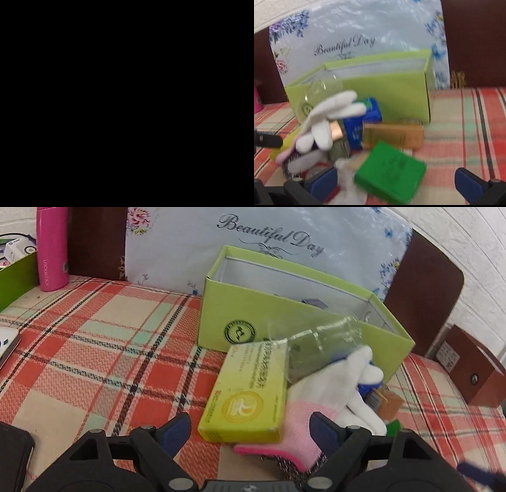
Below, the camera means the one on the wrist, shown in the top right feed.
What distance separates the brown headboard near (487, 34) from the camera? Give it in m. ~0.354 m
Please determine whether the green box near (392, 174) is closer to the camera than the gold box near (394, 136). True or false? True
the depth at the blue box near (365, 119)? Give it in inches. ~10.5 in
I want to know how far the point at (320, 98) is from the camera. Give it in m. ~0.347 m
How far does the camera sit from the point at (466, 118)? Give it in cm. ~30.2 cm
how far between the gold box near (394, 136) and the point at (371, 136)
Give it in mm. ~30 mm
